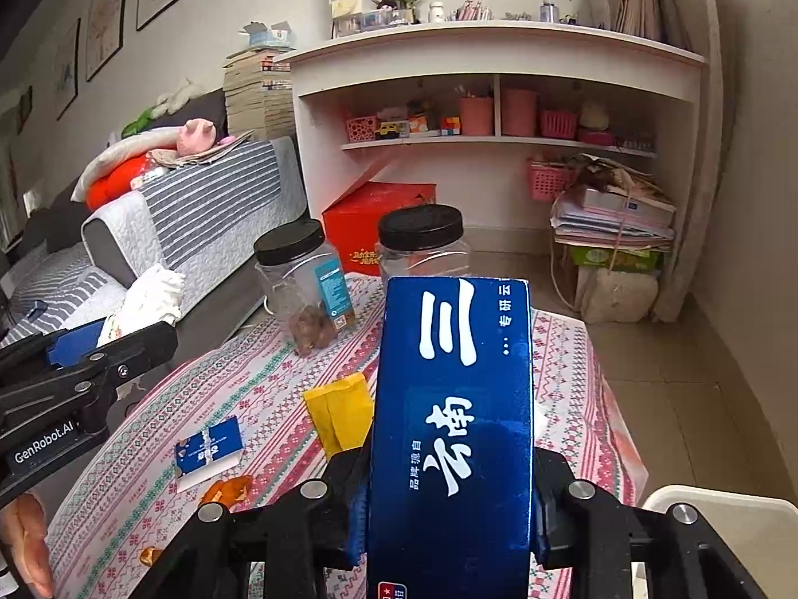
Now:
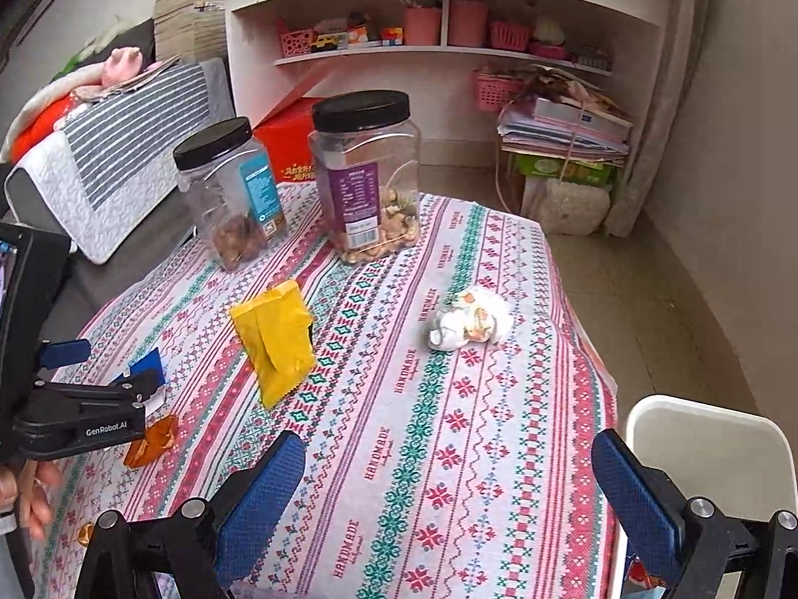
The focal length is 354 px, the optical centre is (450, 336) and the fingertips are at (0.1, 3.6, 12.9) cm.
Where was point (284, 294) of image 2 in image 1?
[352, 385]
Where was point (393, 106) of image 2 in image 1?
[449, 227]
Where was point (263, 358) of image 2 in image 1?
[332, 440]
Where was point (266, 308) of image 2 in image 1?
[336, 396]
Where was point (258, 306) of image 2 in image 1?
[329, 392]
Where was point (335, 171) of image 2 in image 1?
[399, 278]
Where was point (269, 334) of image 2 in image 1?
[338, 420]
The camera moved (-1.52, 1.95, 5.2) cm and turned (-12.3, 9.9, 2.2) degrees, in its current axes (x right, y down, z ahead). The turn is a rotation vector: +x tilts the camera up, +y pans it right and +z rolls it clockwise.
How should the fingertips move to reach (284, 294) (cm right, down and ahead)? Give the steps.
In image 1: (352, 385)
Lens distortion: too large to triangulate
Depth ≈ 31.0 cm
Right of the camera ≈ -15.9 cm
Down from the camera ≈ -4.0 cm
From the fingertips = (right, down, depth) - fingertips = (-15.9, -4.0, 31.0) - (0.1, 3.6, 12.9) = (-16.0, -7.6, 18.1) cm
If I closed now, would that point be between the fingertips? no
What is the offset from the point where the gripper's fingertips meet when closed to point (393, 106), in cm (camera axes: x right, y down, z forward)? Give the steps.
In image 1: (449, 227)
Lens distortion: too large to triangulate
Depth ≈ 25.4 cm
Right of the camera ≈ -4.9 cm
Down from the camera ≈ -19.7 cm
From the fingertips = (right, down, depth) - fingertips = (-4.9, -19.7, 25.4) - (0.1, 3.6, 12.9) = (-5.0, -23.3, 12.5) cm
If I closed now, would that point be between the fingertips? no
